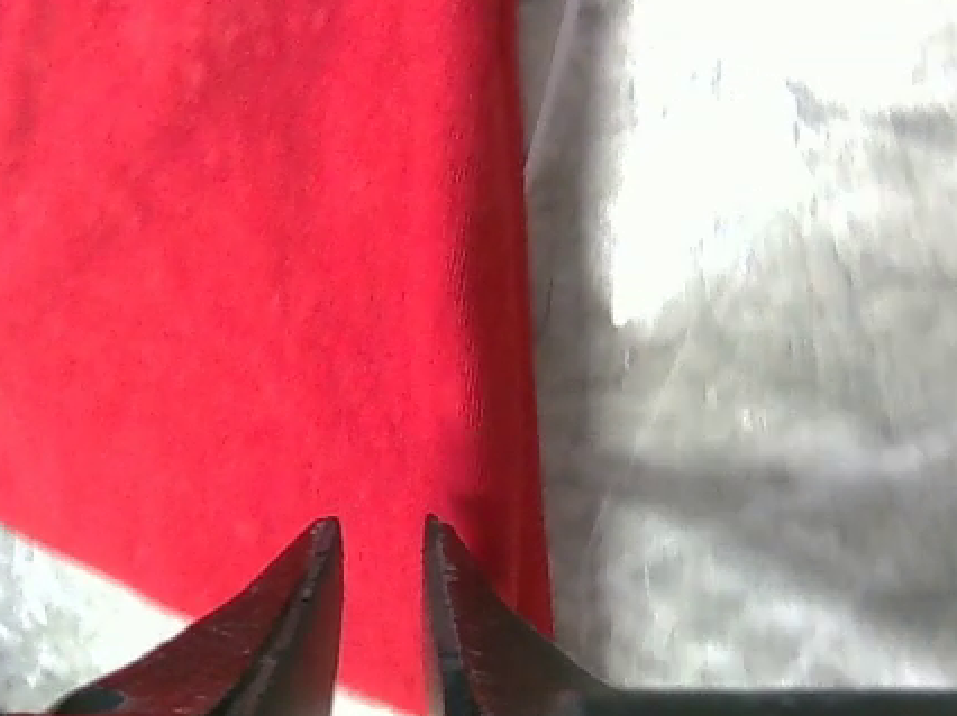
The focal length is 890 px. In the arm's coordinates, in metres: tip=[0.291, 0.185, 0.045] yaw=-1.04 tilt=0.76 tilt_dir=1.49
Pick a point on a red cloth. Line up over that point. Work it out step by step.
Red cloth: pixel (160, 164)
Spot straight below the gripper: (449, 492)
Offset right in the image: about -0.074 m
Offset up in the image: about 0.052 m
Image right, in the arm's axes = (cos(yaw), sin(yaw)) = (cos(-1.04), sin(-1.04)) = (0.506, -0.862)
Image up, in the arm's axes = (-sin(yaw), cos(yaw)) = (0.862, 0.506)
Move = offset right * image right + offset up * image up = -0.074 * (0.506, -0.862) + 0.052 * (0.862, 0.506) = (0.007, 0.090) m
Target = tip + move = (0.291, 0.185) + (0.007, 0.090) = (0.298, 0.275) m
Length of the move = sqrt(0.007^2 + 0.090^2) = 0.090 m
Lined up to begin with (within 0.02 m)? 0.090 >= 0.02, so no
